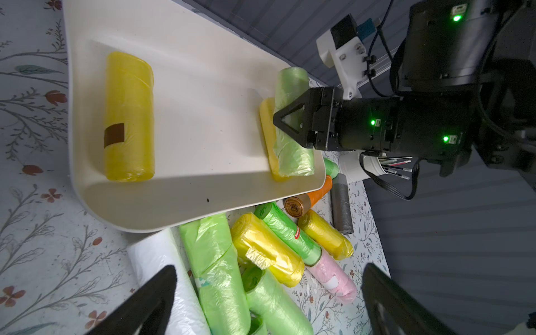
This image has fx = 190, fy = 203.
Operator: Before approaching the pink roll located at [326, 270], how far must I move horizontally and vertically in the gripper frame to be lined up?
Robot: 10.9 centimeters to the right / 22.7 centimeters down.
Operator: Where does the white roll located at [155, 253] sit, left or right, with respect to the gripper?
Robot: Left.
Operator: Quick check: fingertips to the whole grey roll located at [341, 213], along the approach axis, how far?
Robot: 30.8 centimeters.
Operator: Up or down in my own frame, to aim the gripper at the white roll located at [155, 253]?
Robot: Down.
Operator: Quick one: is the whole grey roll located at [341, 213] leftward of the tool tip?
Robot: No.
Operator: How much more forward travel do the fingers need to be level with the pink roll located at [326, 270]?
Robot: 16.6 centimeters.
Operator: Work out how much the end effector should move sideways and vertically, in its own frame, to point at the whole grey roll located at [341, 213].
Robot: 18.5 centimeters to the right / 22.0 centimeters down.
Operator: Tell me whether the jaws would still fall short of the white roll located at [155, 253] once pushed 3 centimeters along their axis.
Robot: Yes.
